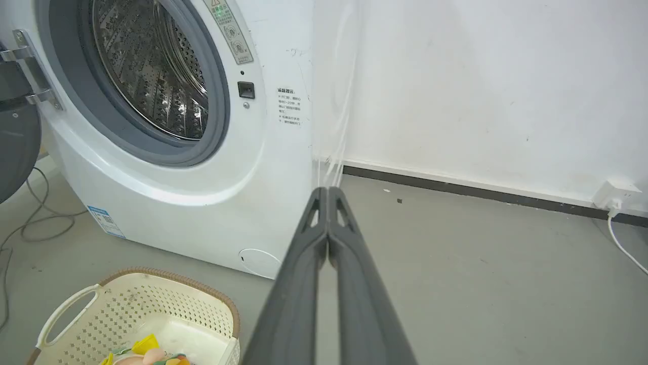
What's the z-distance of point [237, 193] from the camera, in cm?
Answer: 44.5 cm
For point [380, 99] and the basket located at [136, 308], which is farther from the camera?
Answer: Point [380, 99]
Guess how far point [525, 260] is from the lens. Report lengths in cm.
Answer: 71.1 cm
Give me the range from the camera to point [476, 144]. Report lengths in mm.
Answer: 811 mm
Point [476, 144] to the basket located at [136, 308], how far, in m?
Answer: 1.031 m
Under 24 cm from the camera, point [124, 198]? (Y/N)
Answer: N
